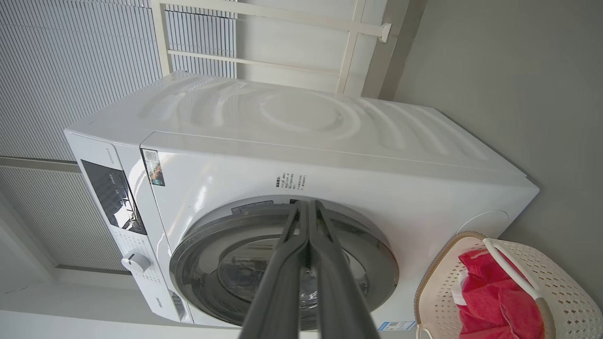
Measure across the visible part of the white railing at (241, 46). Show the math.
True size ≈ 88.3 cm
Opposite edges: (158, 46), (354, 46)
Size in the image = 354 - 158 = 196 px
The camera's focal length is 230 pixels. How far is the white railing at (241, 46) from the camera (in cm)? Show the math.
Depth = focal length × true size / size in the image = 230 × 88.3 / 196 = 103.6 cm
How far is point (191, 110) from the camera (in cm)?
46.2
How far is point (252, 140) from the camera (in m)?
0.402
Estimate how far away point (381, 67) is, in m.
1.052
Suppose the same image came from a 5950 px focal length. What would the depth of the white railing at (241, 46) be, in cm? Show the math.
Depth = focal length × true size / size in the image = 5950 × 88.3 / 196 = 2680.5 cm
